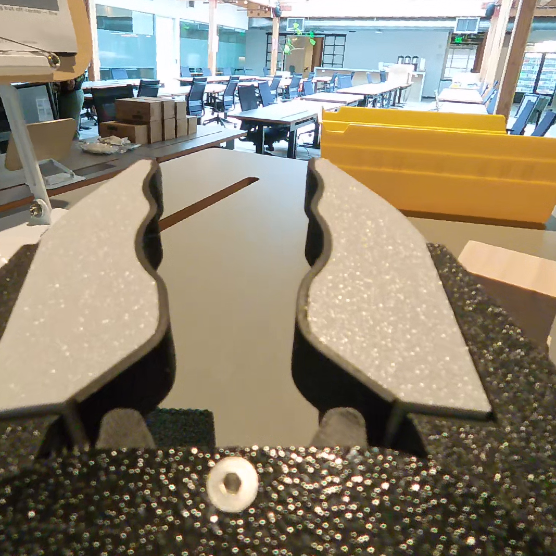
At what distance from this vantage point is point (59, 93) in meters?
2.54

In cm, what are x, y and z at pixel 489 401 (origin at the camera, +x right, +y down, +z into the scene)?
(3.1, 1.7, 7.2)

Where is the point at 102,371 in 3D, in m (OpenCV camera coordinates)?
(-0.028, 0.014, 0.068)

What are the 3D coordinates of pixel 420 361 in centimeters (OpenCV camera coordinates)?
(2.3, 1.2, 7.6)

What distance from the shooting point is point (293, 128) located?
4.17m

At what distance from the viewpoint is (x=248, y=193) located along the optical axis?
548 millimetres

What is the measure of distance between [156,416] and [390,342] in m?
0.17

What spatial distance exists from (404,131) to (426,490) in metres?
0.47

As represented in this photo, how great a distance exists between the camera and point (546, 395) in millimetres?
74

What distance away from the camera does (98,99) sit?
272.6 cm

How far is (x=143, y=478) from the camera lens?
0.05m

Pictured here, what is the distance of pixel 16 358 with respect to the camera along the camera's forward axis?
0.222 ft

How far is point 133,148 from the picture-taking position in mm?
2428

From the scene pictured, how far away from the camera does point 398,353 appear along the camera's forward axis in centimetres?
7.7

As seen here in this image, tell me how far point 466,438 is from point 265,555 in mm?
33
